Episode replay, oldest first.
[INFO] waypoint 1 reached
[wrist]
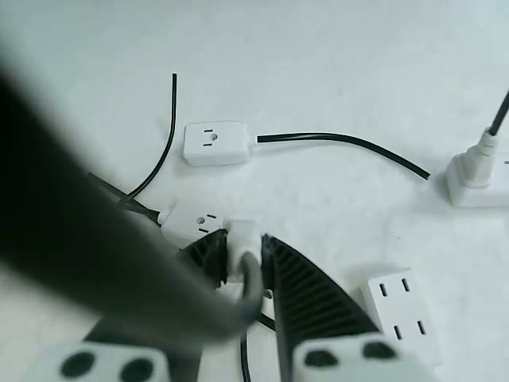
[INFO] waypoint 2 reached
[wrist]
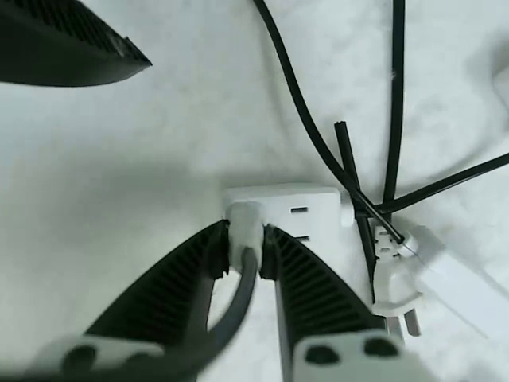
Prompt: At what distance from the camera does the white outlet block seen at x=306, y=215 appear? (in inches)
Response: About 6.0 inches.

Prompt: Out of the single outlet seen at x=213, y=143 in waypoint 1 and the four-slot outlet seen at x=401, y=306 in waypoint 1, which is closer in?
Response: The four-slot outlet.

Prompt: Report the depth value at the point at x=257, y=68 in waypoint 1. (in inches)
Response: About 12.9 inches.

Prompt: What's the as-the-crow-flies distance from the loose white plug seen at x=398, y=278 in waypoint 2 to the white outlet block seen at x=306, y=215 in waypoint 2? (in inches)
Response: About 2.3 inches.

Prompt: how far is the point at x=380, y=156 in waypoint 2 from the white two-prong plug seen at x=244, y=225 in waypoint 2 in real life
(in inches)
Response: About 3.2 inches.

